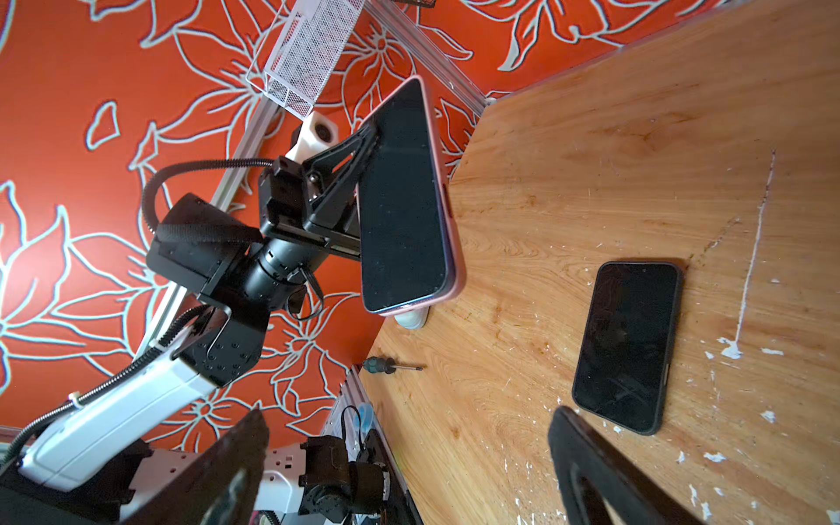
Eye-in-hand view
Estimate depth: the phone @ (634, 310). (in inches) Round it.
Roughly 12 in from the viewpoint.
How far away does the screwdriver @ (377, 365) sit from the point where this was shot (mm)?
The depth is 626 mm.
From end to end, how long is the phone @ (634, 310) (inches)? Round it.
I'd guess 6 in.
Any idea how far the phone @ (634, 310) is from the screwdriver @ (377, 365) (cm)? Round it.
It's about 47 cm.
